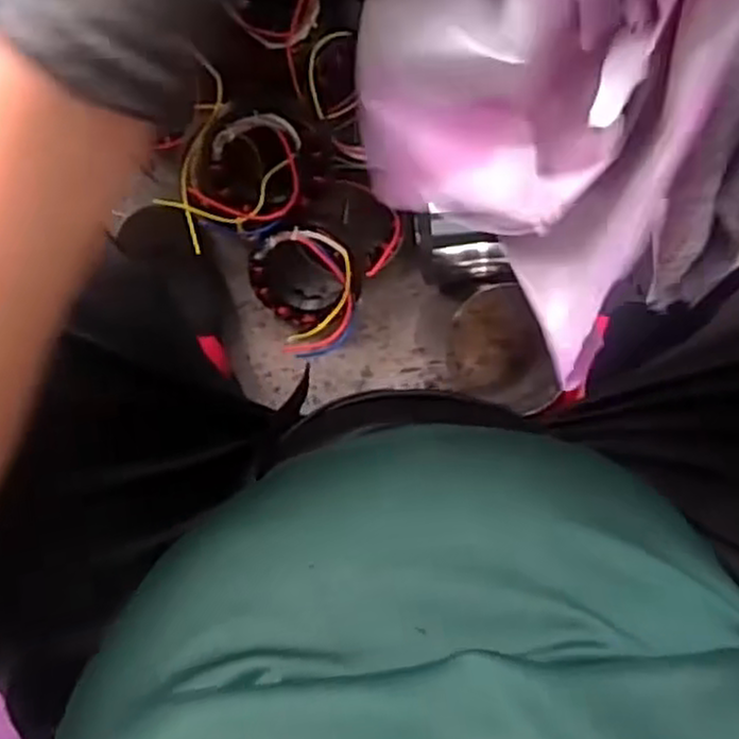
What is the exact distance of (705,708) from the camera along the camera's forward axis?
28.1cm

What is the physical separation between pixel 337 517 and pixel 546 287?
14.1 centimetres

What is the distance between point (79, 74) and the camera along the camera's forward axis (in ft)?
0.81

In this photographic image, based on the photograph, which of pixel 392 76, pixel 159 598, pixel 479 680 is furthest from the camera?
pixel 159 598

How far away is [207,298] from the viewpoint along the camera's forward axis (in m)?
0.78

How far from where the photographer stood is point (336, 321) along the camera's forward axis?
0.79 meters

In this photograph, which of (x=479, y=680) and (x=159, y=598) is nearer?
(x=479, y=680)

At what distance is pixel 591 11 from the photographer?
29.8cm

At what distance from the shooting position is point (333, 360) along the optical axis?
33.51 inches

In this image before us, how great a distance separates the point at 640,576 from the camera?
349mm

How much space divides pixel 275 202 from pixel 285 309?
4.51 inches

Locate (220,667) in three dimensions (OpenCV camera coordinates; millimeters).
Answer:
(-61, 121, 327)

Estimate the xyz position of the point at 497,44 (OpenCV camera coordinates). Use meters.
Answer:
(0.049, -0.124, 0.295)

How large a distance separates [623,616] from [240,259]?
591 millimetres

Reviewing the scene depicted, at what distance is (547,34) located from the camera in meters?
0.30

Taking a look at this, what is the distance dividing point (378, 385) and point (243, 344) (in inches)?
5.95

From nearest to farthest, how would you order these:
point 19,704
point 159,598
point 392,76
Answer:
point 392,76, point 159,598, point 19,704

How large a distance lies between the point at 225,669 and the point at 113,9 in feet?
0.81

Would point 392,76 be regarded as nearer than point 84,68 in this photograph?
No

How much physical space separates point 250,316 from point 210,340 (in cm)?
7.2

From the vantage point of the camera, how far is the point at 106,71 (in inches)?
9.73

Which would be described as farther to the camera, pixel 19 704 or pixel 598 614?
pixel 19 704

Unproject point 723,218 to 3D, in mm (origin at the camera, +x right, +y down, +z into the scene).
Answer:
(118, -51, 261)
